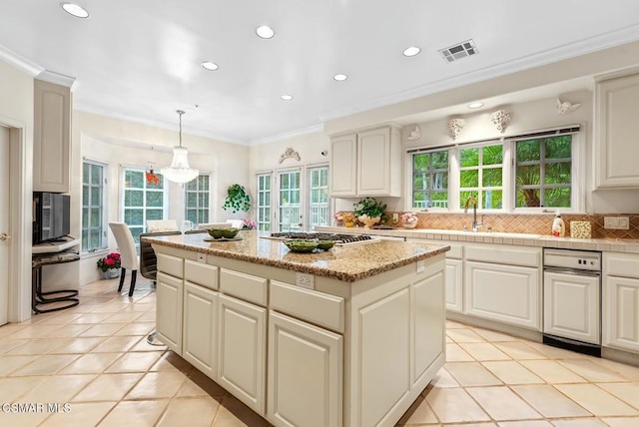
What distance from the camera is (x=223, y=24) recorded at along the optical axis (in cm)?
246

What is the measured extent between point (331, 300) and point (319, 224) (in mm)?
4262

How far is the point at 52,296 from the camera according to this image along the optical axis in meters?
3.90

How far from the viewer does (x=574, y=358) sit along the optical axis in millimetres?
2525

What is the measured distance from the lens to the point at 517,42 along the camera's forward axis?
2664mm

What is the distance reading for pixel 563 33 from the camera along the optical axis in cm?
254

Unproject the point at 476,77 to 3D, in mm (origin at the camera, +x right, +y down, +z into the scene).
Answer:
(1681, -1457, 3295)

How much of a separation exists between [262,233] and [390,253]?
5.22 ft

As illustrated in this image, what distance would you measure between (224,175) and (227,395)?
4.86m

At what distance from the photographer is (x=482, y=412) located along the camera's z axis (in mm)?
1852

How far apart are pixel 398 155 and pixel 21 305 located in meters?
4.68

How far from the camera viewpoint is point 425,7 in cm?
223

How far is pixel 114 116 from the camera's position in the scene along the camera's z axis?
469 centimetres

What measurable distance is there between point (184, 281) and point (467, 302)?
2.70m

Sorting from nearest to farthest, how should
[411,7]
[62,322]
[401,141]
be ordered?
[411,7] → [62,322] → [401,141]

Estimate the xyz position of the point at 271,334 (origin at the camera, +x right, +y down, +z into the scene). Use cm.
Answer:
(-25, 62, 159)

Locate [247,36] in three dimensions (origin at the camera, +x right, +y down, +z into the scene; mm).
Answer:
(-619, -1516, 2637)

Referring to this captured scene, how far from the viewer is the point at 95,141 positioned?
189 inches

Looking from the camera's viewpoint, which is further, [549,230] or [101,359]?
[549,230]

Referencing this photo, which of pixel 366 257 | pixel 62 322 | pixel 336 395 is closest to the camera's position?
pixel 336 395

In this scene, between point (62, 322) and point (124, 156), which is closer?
point (62, 322)

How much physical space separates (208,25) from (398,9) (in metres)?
1.49

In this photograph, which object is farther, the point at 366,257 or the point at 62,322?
the point at 62,322
